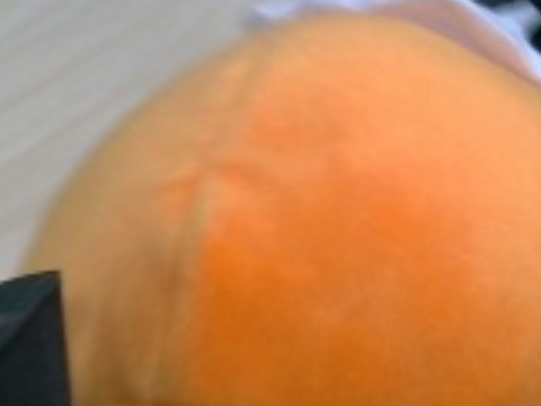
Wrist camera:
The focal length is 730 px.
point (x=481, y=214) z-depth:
0.093 metres
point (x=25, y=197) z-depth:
0.241 metres
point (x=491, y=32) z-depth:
0.160 metres
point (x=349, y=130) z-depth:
0.097 metres
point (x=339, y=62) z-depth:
0.106 metres
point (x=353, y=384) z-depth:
0.084 metres
